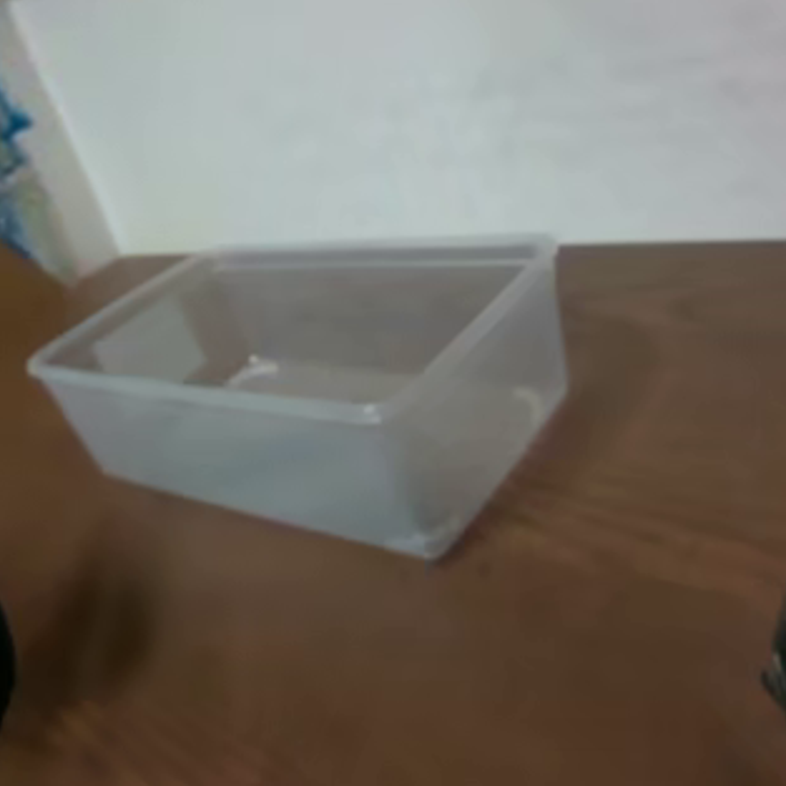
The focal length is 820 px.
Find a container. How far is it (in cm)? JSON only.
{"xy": [410, 345], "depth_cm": 56.0}
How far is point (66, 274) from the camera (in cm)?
108.0
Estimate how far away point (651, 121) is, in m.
0.594
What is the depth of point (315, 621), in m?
0.388
